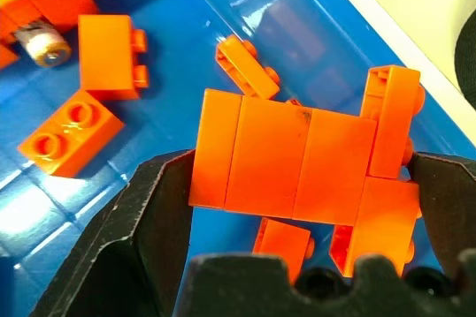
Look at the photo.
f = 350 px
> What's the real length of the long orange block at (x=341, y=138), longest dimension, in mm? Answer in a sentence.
Based on the photo, the length of the long orange block at (x=341, y=138) is estimated at 30 millimetres.
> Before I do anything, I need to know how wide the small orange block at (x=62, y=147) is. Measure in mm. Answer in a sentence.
The span of the small orange block at (x=62, y=147) from edge to edge is 21 millimetres.
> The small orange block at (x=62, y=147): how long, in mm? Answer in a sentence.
In real life, the small orange block at (x=62, y=147) is about 31 millimetres long.
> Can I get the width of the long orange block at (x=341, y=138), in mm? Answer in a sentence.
Width-wise, the long orange block at (x=341, y=138) comes in at 17 millimetres.
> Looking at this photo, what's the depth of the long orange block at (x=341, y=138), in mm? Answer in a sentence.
Measured from the camera, the long orange block at (x=341, y=138) is 94 millimetres away.
